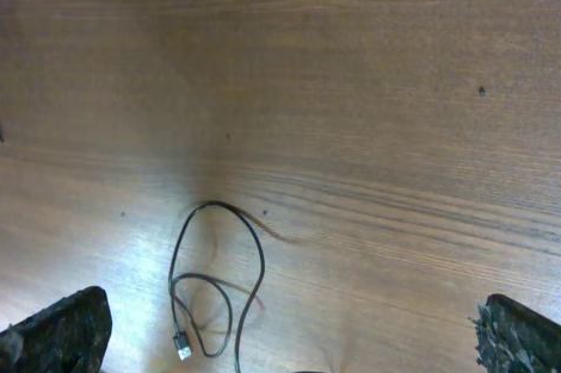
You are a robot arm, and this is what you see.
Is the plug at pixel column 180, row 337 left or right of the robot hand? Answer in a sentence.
To center on the plug at pixel column 180, row 337, the arm must translate left.
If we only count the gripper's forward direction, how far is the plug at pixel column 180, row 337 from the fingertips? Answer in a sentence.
The forward offset of the plug at pixel column 180, row 337 from the gripper's fingertips along the tool axis is 24.8cm.
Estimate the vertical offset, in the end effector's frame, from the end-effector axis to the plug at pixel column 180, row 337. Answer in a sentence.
To bring the jaws onto the plug at pixel column 180, row 337 vertically in the wrist view, the gripper should travel 28.7cm down.
